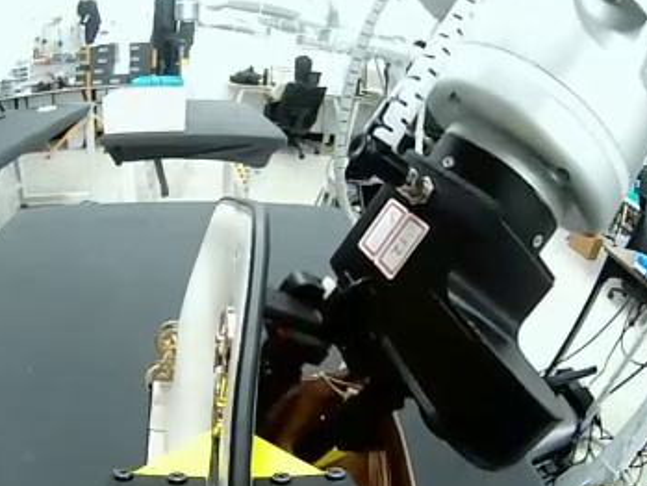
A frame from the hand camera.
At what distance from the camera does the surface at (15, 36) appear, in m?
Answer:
3.532 m
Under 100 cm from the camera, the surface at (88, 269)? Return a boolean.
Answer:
True
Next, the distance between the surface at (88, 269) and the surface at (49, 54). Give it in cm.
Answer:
530.2 cm
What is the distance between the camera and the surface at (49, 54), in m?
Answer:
3.849 m
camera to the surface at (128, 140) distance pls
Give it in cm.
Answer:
129.1 cm
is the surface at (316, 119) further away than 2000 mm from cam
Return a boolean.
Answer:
True
